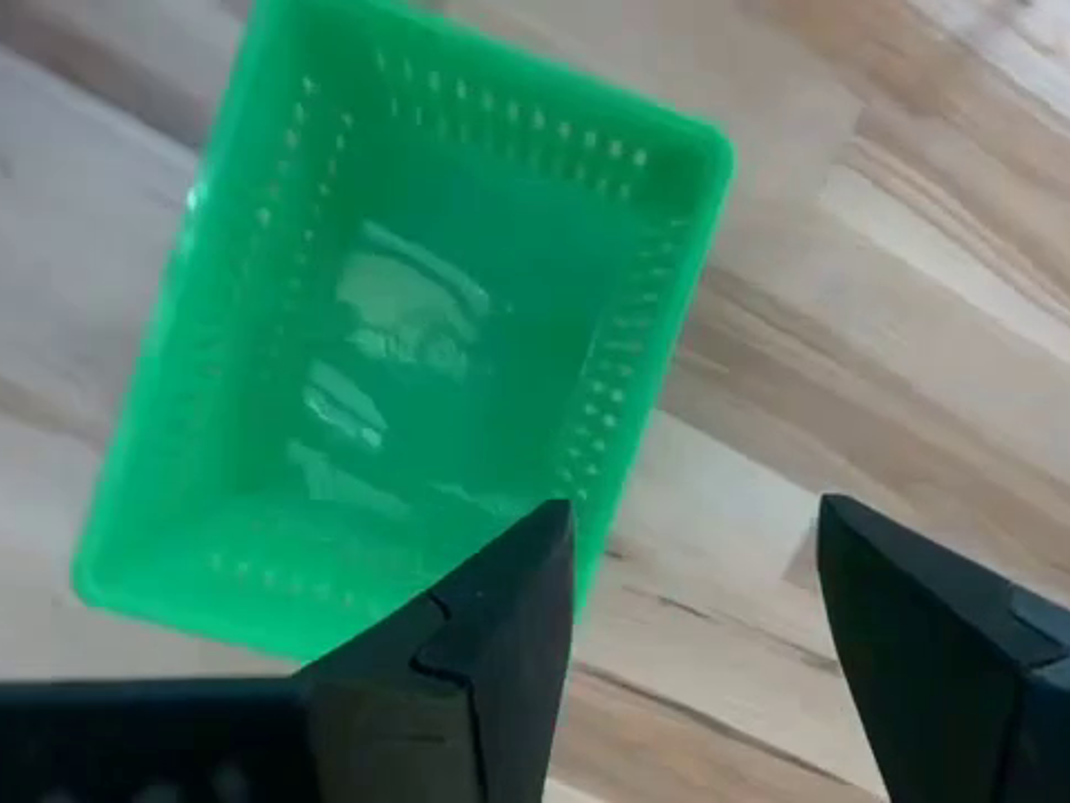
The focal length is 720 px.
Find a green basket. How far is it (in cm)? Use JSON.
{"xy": [455, 204], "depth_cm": 23.3}
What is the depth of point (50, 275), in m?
0.221
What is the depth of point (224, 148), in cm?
16.0
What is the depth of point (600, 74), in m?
0.239
